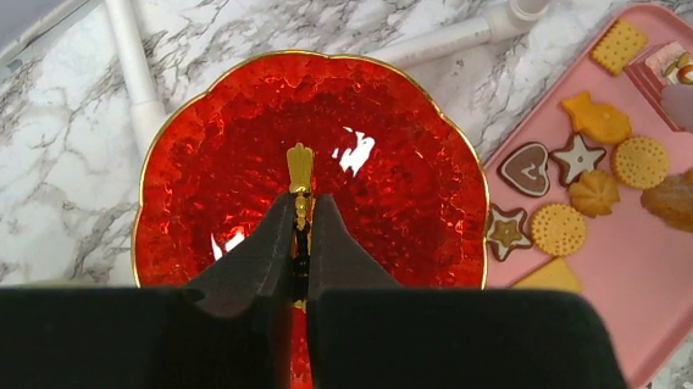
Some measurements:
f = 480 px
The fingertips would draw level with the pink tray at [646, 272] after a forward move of 10.2 centimetres.
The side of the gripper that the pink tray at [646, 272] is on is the right.
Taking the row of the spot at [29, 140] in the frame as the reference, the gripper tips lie below it.
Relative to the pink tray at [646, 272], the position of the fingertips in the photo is higher.
